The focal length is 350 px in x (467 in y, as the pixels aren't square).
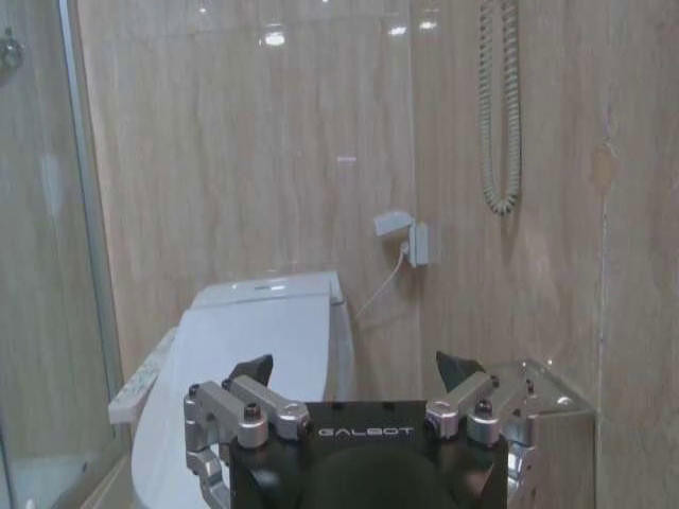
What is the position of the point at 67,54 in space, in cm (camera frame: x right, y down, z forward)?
(-81.7, -44.5, 100.6)

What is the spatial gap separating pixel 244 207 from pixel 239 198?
0.026 m

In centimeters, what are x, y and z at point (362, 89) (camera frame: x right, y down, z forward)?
(6.2, -38.6, 106.1)

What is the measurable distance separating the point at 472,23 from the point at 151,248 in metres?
0.991

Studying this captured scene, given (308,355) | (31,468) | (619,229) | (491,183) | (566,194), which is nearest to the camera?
(619,229)

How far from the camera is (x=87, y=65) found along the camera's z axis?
3.447ft

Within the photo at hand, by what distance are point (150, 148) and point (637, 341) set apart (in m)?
1.188

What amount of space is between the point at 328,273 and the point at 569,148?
761 mm

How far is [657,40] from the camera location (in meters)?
0.243

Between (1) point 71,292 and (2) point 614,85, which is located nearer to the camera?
(2) point 614,85

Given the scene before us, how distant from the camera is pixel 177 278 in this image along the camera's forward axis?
106.3cm

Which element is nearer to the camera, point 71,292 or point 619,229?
point 619,229

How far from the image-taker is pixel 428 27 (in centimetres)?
84.9

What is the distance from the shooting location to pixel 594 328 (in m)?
0.307

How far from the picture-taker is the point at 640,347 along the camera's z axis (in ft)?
0.856

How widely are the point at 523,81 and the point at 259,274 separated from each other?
84.9 centimetres

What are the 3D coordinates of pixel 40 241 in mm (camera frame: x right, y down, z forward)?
(-812, -27, 909)

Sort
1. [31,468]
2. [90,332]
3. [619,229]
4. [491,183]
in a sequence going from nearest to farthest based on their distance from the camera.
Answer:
[619,229] → [491,183] → [31,468] → [90,332]

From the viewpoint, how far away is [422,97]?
0.921 m

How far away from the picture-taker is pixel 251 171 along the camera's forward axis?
1.070 metres

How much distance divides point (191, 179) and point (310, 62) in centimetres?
46.1

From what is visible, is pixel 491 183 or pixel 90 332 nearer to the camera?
pixel 491 183

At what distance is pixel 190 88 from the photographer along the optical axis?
1058 millimetres
